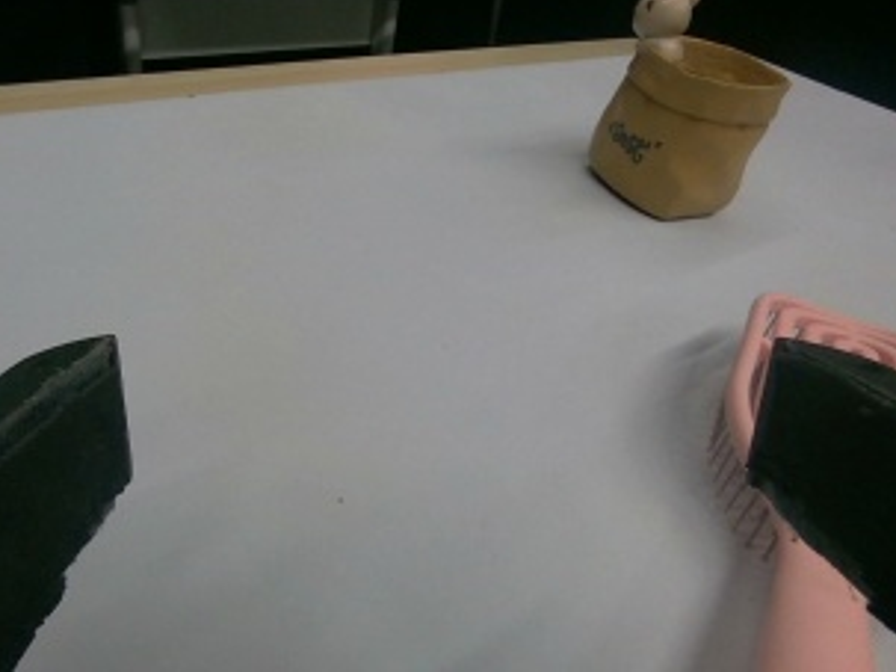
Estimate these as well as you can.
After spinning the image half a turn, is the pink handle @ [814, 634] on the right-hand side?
no
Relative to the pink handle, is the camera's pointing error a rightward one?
no
